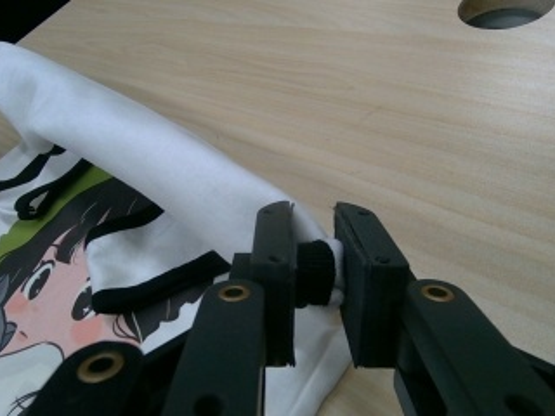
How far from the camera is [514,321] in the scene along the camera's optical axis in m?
0.13

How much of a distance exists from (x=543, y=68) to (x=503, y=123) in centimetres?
4.1

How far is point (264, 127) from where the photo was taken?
0.23 metres

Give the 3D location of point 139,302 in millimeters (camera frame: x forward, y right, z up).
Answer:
(173, -63, -43)

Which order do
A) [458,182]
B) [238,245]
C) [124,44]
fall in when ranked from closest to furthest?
1. [238,245]
2. [458,182]
3. [124,44]

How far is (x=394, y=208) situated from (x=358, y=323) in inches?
3.96

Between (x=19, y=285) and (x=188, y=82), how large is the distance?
6.99 inches

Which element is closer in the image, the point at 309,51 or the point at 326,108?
the point at 326,108

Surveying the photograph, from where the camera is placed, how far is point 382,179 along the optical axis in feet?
0.59

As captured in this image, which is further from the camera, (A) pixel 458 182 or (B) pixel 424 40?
(B) pixel 424 40

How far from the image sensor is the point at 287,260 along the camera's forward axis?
0.07 meters

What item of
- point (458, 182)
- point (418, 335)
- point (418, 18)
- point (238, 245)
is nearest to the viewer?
point (418, 335)

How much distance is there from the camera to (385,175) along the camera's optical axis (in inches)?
7.06

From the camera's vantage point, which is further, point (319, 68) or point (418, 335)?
point (319, 68)

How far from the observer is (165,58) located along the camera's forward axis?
0.32 meters

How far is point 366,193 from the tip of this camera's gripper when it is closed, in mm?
74

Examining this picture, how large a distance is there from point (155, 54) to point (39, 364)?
262 mm

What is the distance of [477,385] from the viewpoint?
0.05m

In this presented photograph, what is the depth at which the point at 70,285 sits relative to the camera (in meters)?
0.20

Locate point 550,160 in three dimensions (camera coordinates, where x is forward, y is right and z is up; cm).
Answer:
(15.6, 11.4, 2.0)

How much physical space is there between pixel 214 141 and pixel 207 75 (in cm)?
7.6

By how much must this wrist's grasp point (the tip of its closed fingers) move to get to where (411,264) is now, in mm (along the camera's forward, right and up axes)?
(39, 45, -16)

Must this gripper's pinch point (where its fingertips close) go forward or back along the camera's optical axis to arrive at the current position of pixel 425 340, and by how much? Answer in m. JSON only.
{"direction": "back", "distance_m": 0.051}

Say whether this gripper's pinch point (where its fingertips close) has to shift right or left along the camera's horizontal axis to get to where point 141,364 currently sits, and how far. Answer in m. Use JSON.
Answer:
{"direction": "left", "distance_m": 0.029}

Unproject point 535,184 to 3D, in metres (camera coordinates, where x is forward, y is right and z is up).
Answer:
(0.152, 0.105, 0.010)

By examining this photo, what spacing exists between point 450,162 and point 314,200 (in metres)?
0.06

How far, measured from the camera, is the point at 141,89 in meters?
0.31
